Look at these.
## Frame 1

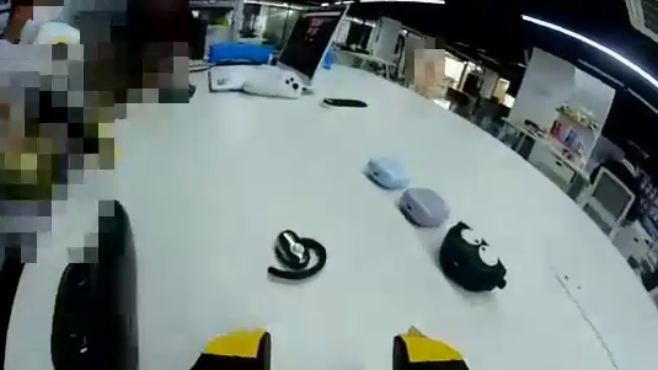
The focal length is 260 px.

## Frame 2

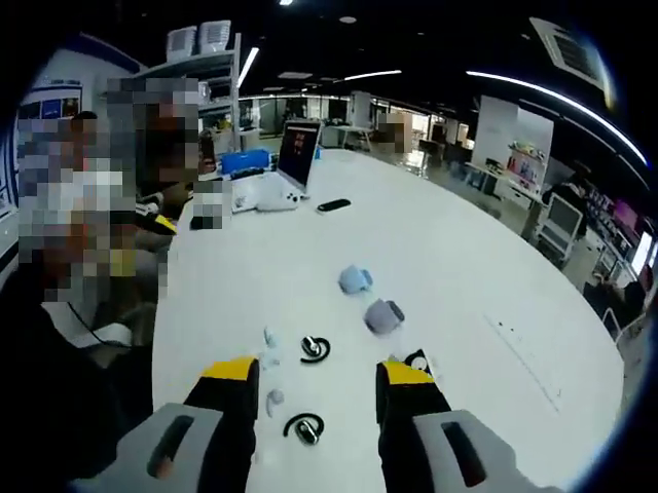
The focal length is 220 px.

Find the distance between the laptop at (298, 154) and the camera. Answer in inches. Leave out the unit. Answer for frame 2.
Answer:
27.6
